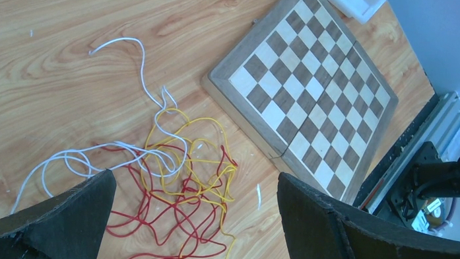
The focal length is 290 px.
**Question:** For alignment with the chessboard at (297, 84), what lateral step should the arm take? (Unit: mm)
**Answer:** Right 147 millimetres.

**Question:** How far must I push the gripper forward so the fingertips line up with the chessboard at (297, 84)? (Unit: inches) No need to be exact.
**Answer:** 10 inches.

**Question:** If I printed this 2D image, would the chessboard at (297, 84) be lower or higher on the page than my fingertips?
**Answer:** Higher.

